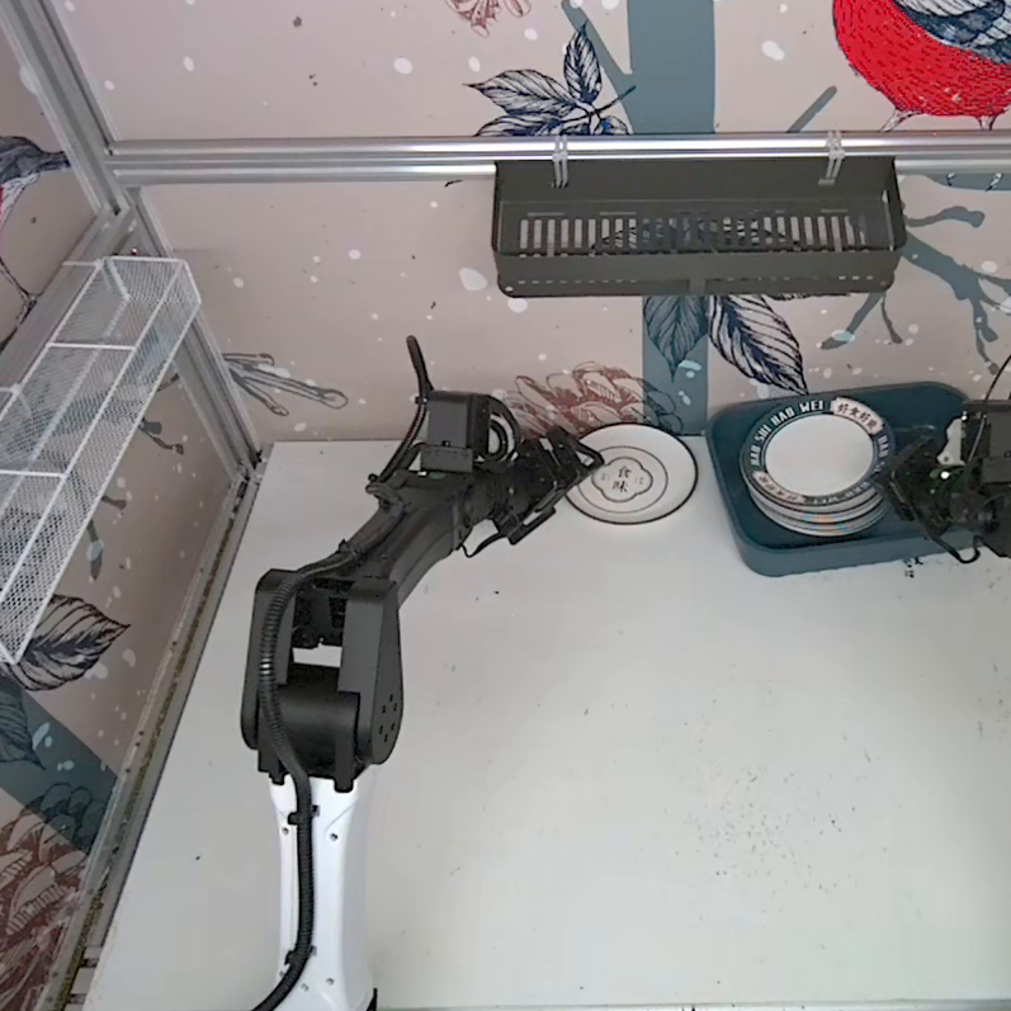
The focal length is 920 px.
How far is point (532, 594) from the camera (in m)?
1.074
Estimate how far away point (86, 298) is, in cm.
87.6
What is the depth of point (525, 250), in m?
0.942
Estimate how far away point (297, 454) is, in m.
1.242
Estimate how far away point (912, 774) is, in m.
0.942
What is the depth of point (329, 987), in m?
0.637
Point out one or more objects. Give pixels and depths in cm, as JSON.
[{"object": "black hanging wire basket", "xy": [637, 228], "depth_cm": 107.5}]
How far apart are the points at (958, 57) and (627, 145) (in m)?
0.335
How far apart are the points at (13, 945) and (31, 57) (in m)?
0.802
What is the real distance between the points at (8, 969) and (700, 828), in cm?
62.9
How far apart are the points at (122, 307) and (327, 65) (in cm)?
31.9
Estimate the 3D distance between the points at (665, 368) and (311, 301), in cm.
43.8
